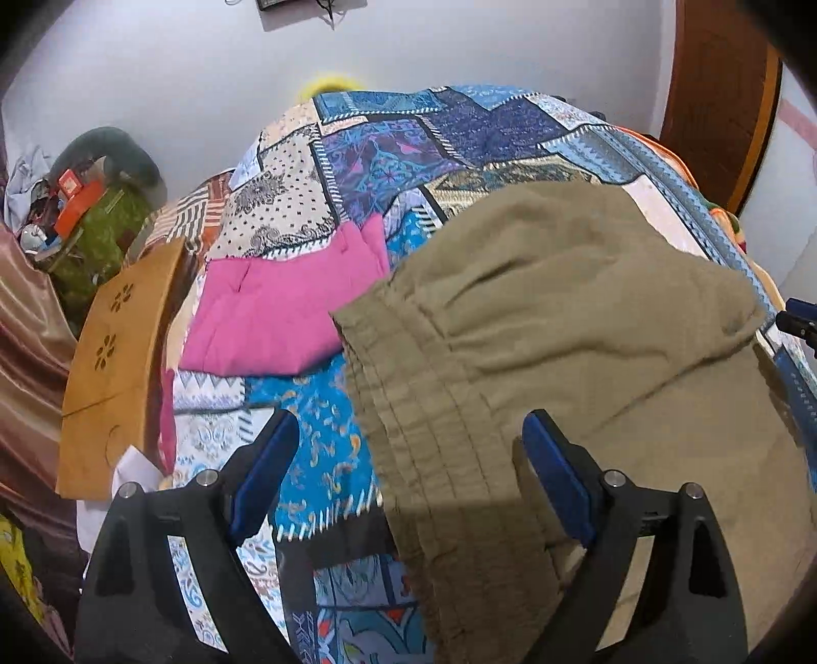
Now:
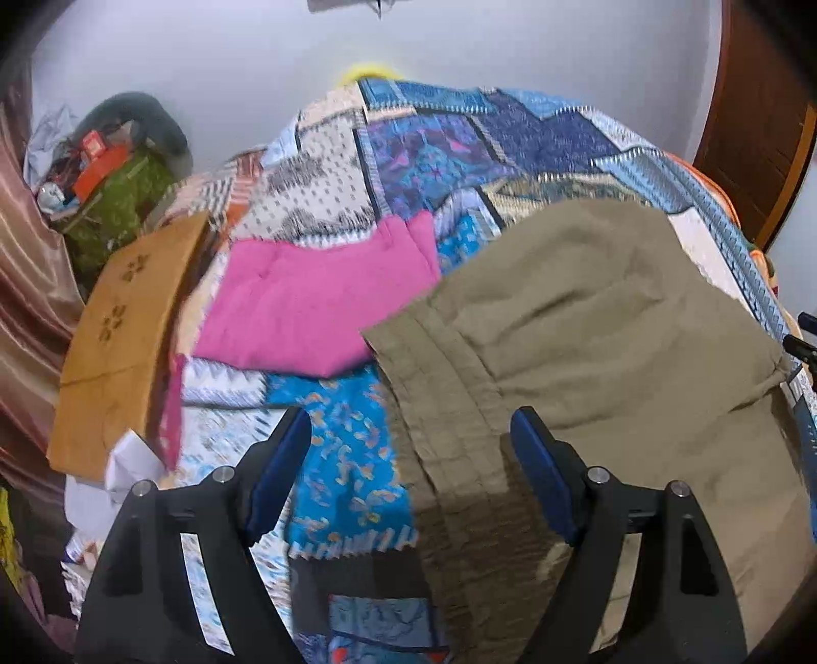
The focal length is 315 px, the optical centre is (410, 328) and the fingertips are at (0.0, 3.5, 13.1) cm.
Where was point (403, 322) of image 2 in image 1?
[365, 301]
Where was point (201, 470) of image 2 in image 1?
[194, 470]
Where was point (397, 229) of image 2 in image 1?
[352, 233]
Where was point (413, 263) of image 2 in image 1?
[367, 263]
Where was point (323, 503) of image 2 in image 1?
[300, 486]
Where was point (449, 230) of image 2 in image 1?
[397, 228]
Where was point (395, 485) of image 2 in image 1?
[353, 457]
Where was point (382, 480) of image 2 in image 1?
[343, 454]
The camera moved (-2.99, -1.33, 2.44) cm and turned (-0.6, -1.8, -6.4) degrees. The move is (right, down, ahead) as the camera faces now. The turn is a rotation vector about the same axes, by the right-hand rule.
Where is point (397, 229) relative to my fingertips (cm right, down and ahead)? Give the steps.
In image 1: (352, 233)
Lens distortion: too large to triangulate
Depth ≈ 31.2 cm
Right of the camera ≈ -1.3 cm
Down from the camera ≈ -10.2 cm
Offset = (right, down, depth) − fingertips = (-1.3, -10.2, 31.2) − (0.0, 3.5, 13.1) = (-1.3, -13.7, 18.1) cm
If I closed now, would that point be between the fingertips? no
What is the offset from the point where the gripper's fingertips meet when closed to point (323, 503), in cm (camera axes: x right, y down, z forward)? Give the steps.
In image 1: (300, 486)
Lens distortion: too large to triangulate
Depth ≈ 19.6 cm
Right of the camera ≈ -6.3 cm
Down from the camera ≈ 12.6 cm
Offset = (right, down, depth) − fingertips = (-6.3, 12.6, 19.6) − (0.0, 3.5, 13.1) = (-6.3, 9.1, 6.5) cm
If I closed now, would that point be between the fingertips? no
